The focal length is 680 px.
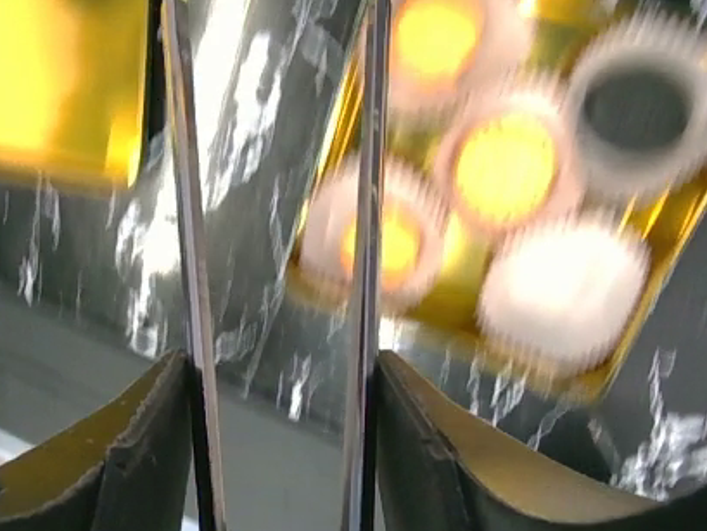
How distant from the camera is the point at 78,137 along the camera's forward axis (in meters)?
0.387

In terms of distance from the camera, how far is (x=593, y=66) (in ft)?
1.026

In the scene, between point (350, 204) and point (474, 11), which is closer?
point (474, 11)

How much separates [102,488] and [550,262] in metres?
0.296

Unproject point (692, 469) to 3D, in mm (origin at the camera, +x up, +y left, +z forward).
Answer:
(-117, -192, 402)

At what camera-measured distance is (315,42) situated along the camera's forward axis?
1.158ft

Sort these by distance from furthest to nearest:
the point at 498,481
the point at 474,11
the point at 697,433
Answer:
1. the point at 697,433
2. the point at 474,11
3. the point at 498,481

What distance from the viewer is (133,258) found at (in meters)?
0.410

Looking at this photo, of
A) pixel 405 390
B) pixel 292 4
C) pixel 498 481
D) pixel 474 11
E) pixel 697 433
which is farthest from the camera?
pixel 697 433

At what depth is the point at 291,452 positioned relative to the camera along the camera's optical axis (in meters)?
0.438

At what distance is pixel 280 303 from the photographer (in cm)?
40.6

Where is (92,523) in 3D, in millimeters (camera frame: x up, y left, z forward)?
(-28, 28, 70)

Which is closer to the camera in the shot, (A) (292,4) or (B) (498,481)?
(B) (498,481)

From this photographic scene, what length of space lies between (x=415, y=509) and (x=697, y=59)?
10.82 inches

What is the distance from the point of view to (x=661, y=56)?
1.002 ft

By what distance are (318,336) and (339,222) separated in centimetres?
8.7

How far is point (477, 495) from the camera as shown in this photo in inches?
2.83

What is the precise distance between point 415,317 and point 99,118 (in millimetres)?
213

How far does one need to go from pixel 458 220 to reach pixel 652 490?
206 millimetres

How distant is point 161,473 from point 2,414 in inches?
16.79

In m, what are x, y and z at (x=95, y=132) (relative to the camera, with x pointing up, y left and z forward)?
(0.078, 0.151, 0.384)

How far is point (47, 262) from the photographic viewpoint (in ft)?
1.380

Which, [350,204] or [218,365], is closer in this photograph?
[350,204]
